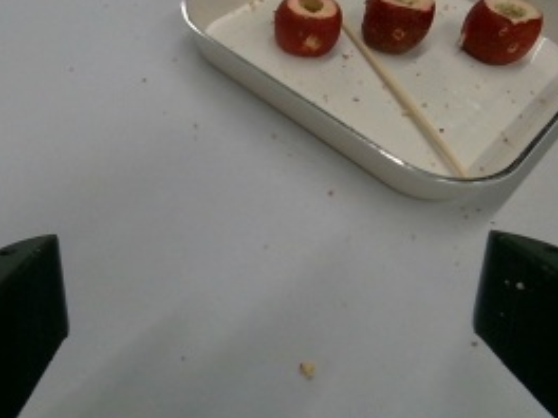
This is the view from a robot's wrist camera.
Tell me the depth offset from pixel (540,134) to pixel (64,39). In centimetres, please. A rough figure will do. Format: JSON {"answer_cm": 3}
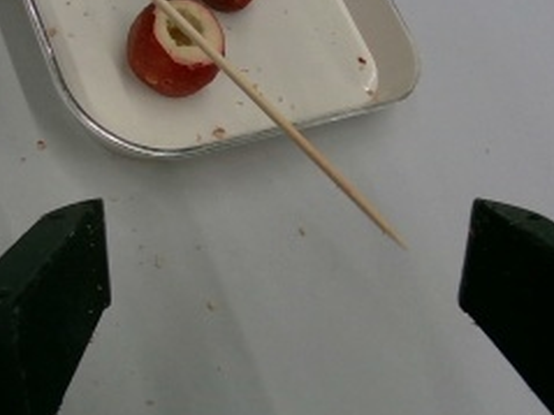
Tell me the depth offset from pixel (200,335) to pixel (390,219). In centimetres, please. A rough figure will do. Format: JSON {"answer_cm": 5}
